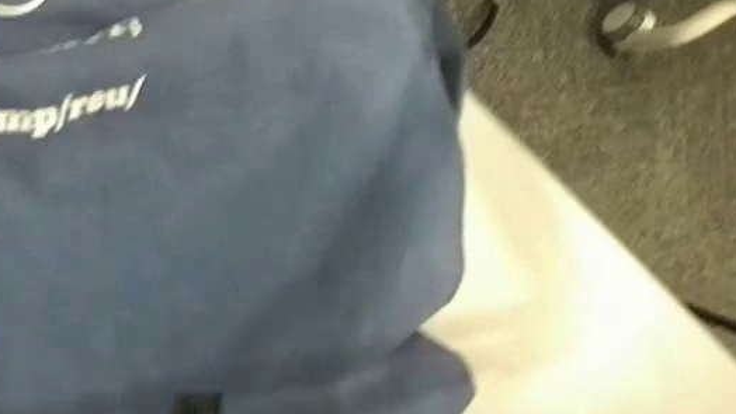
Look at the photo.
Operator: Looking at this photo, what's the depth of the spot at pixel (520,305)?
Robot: 48.6 centimetres
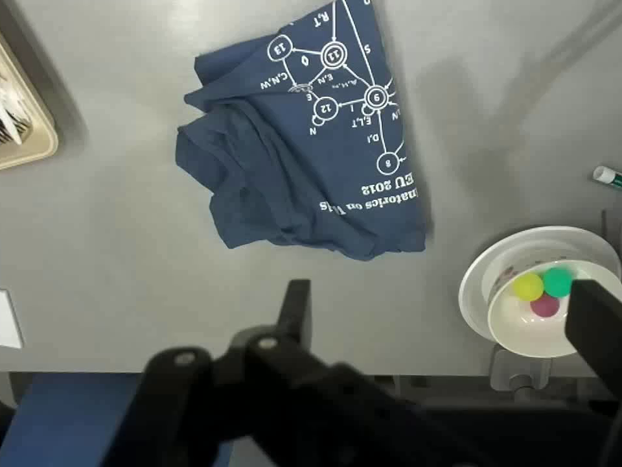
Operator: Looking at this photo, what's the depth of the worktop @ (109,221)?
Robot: 69.2 centimetres
